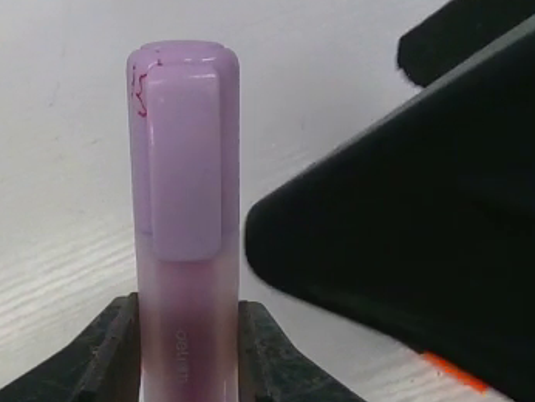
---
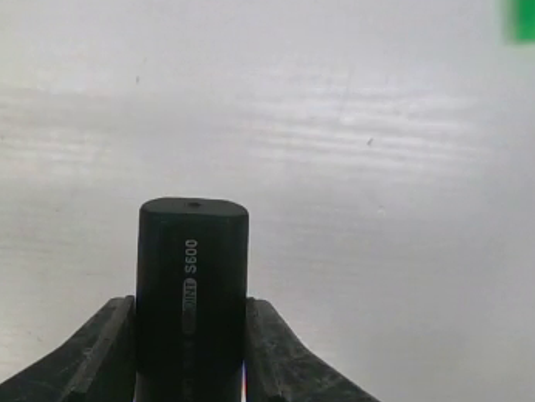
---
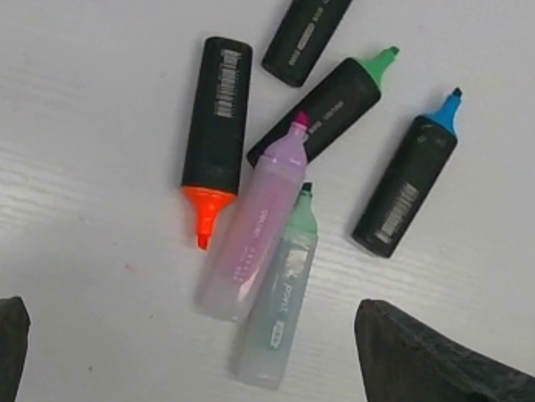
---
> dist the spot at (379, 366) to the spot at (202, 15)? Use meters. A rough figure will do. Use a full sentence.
The distance from the spot at (379, 366) to the spot at (202, 15) is 0.21 metres.
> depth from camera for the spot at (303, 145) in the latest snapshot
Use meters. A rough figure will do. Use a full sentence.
The camera is separated from the spot at (303, 145) in the latest snapshot by 0.30 metres.
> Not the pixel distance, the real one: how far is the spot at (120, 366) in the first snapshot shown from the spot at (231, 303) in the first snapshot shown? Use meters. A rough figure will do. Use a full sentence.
distance from the spot at (120, 366) in the first snapshot shown to the spot at (231, 303) in the first snapshot shown is roughly 0.04 metres
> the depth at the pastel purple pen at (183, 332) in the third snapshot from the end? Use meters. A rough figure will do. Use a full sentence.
The range from the camera to the pastel purple pen at (183, 332) in the third snapshot from the end is 0.14 metres.
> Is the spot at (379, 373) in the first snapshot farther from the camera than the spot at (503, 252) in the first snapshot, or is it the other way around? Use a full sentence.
Ranking the spot at (379, 373) in the first snapshot and the spot at (503, 252) in the first snapshot by depth, the farther comes out as the spot at (379, 373) in the first snapshot.
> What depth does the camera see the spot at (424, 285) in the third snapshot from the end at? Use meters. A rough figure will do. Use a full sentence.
From where the picture was taken, the spot at (424, 285) in the third snapshot from the end is about 0.08 metres away.
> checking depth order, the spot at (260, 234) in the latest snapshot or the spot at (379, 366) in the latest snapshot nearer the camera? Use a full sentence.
Between the spot at (260, 234) in the latest snapshot and the spot at (379, 366) in the latest snapshot, the one that comes first in depth is the spot at (379, 366) in the latest snapshot.
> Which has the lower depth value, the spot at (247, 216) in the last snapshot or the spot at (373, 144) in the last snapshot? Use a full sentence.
Out of the spot at (247, 216) in the last snapshot and the spot at (373, 144) in the last snapshot, closest to the camera is the spot at (247, 216) in the last snapshot.
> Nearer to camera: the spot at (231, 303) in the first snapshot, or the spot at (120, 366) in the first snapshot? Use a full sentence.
Of the spot at (231, 303) in the first snapshot and the spot at (120, 366) in the first snapshot, the camera is closer to the spot at (120, 366) in the first snapshot.
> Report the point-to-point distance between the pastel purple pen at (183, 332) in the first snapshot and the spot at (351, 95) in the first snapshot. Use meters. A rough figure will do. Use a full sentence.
Going straight from the pastel purple pen at (183, 332) in the first snapshot to the spot at (351, 95) in the first snapshot covers 0.18 metres.
